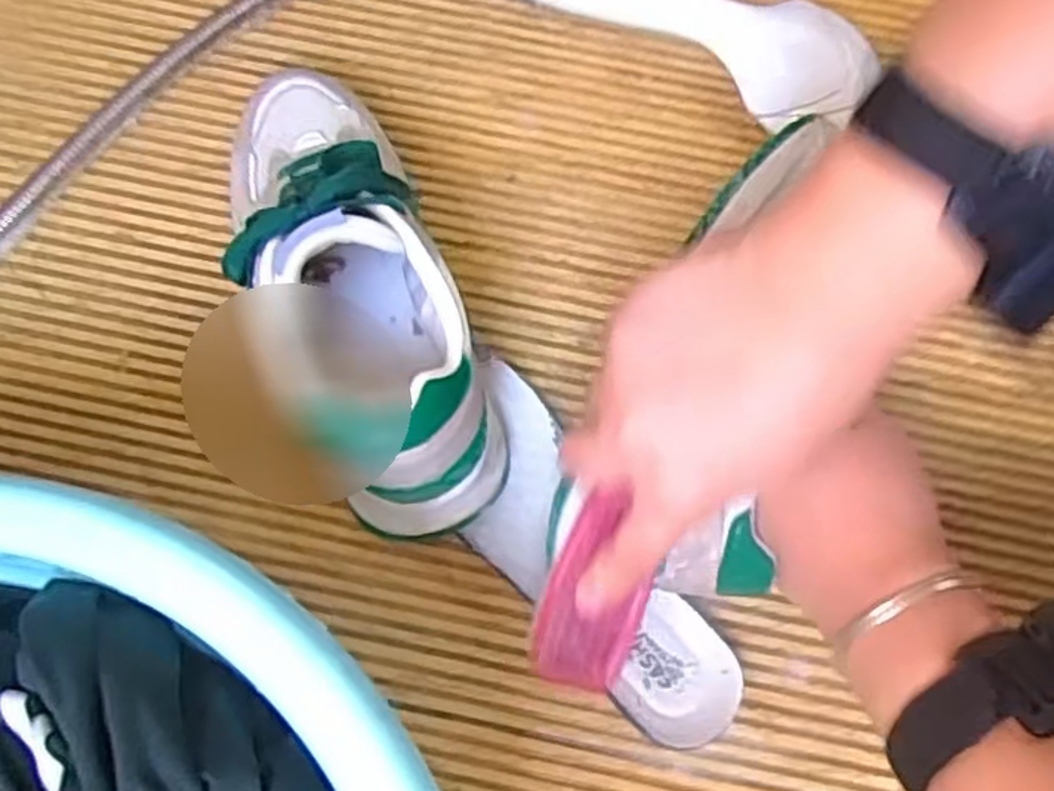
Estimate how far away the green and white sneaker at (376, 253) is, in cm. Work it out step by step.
Edges: (253, 97), (465, 524)
Actual size parallel to the image plane ~ 22.1 cm
Size in pixels = sqrt((465 - 253)**2 + (524 - 97)**2) = 477 px
Focal length ~ 920 px
Depth = focal length * actual size / size in pixels = 920 * 22.1 / 477 = 42.6 cm
